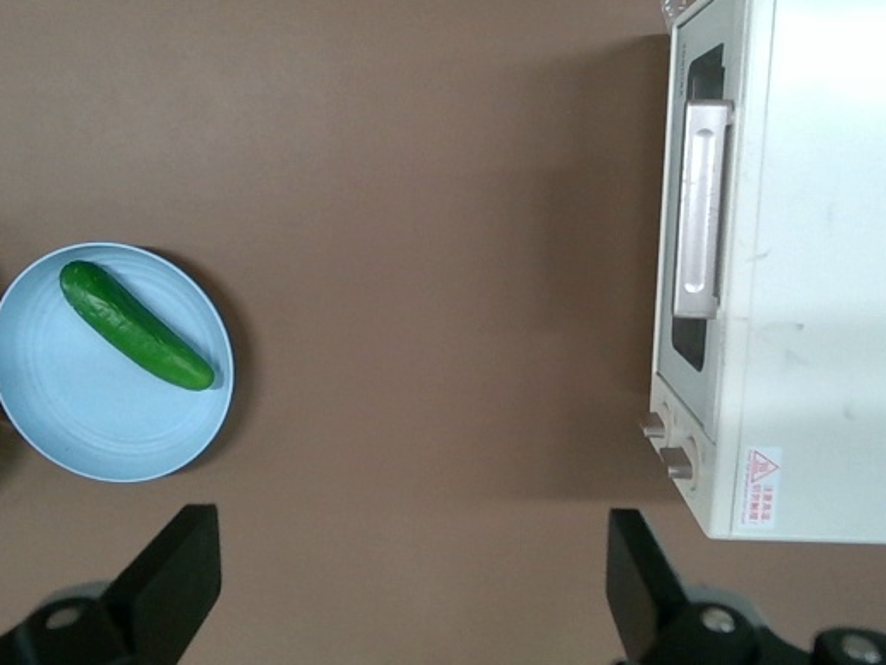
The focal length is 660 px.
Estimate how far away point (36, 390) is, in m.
0.623
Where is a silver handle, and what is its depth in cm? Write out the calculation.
Position in the image: (705, 115)
Edge pixels: (693, 316), (709, 101)
Span in the image = sqrt((709 - 693)**2 + (316 - 101)**2) = 216 px
Physical span ~ 13.2 cm
Distance from the camera = focal length * physical span / span in the image = 660 * 13.2 / 216 = 40.3 cm
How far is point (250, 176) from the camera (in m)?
0.596
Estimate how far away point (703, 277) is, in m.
0.408
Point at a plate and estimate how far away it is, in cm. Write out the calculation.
Position in the image: (89, 409)
Edge pixels: (112, 243), (112, 481)
Span in the image = 481 - 243 = 238 px
Physical span ~ 22.8 cm
Distance from the camera = focal length * physical span / span in the image = 660 * 22.8 / 238 = 63.2 cm
